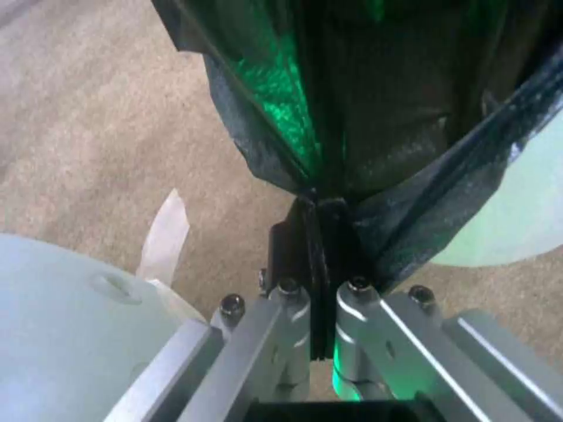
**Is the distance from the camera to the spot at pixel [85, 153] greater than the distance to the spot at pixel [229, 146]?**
Yes

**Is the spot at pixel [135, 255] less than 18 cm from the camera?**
No

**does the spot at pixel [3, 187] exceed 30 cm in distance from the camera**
Yes

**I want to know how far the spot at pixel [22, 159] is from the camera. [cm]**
59.6 cm

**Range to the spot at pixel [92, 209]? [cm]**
50.2 cm

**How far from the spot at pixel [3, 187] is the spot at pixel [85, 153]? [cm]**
18.4 cm

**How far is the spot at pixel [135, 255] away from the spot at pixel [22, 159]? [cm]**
37.6 cm

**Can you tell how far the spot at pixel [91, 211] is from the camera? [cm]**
50.1 cm

